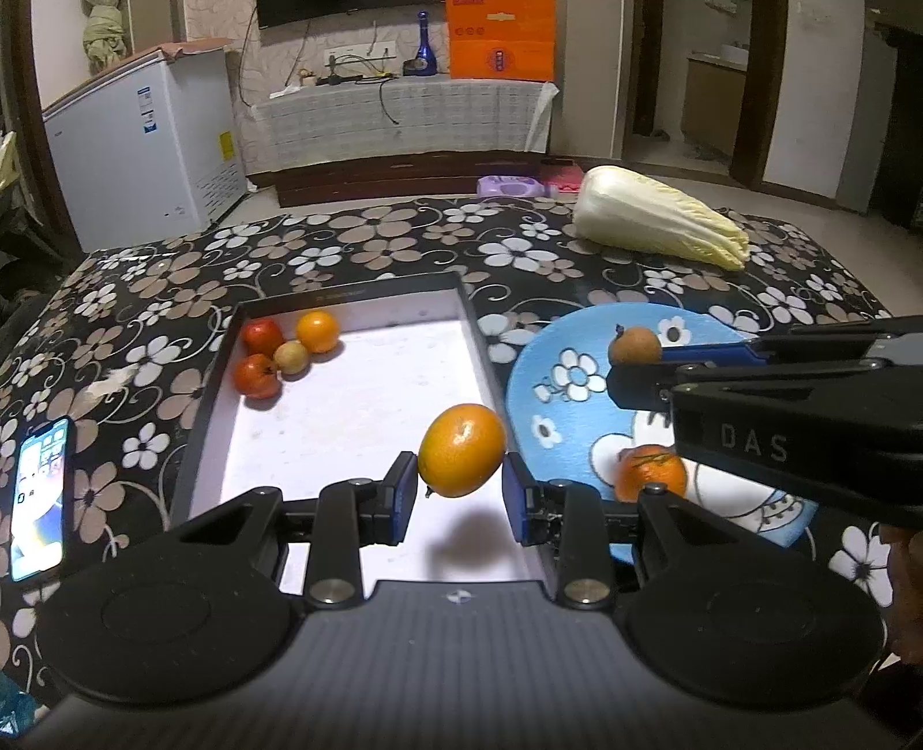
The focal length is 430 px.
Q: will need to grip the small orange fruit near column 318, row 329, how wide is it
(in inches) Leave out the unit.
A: 1.2
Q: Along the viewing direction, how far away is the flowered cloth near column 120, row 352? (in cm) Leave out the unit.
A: 32.6
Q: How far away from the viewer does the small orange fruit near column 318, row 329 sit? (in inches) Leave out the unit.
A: 11.6
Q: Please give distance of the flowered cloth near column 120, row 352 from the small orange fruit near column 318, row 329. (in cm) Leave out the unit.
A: 23.5
